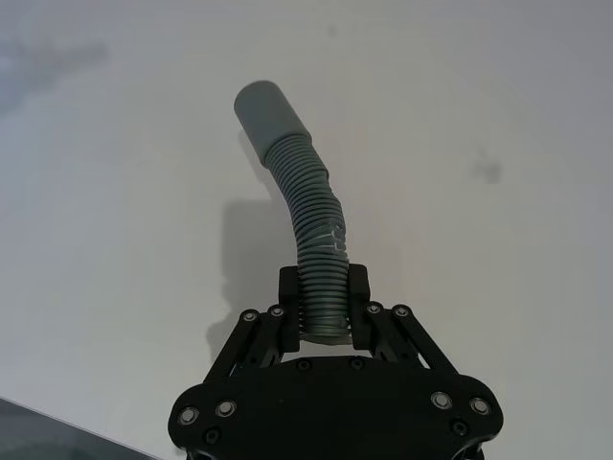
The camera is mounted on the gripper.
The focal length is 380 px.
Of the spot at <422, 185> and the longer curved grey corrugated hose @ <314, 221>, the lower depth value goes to the longer curved grey corrugated hose @ <314, 221>.
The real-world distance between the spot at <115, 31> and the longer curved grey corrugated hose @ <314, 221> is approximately 10 inches.
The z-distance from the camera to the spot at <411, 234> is 8 inches.
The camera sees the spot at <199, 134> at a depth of 10 inches.
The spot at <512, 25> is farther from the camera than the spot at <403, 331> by 5 inches.
